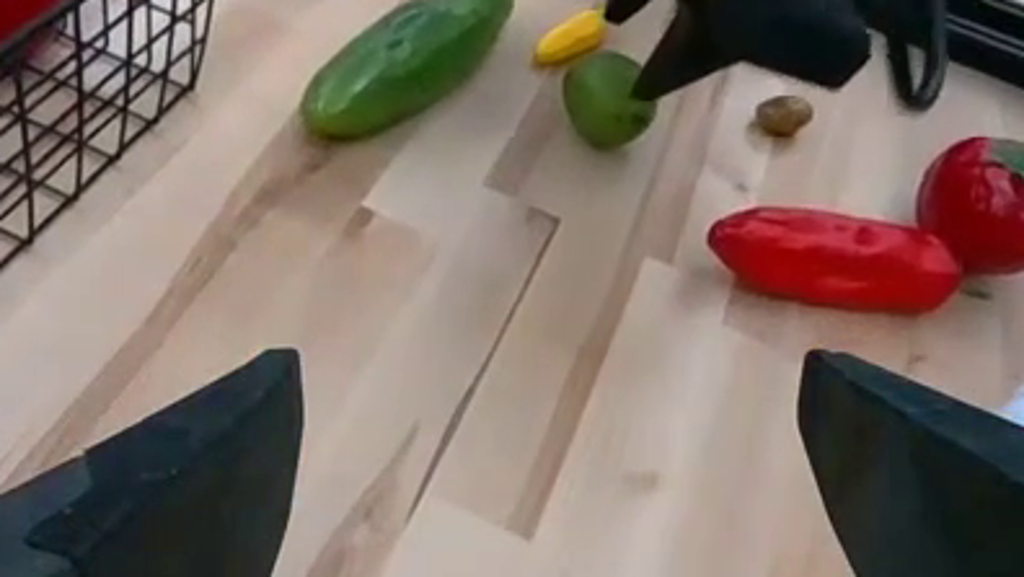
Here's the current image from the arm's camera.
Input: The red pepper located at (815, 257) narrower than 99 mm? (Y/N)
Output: Y
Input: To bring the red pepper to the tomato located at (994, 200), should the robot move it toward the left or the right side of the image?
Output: Right
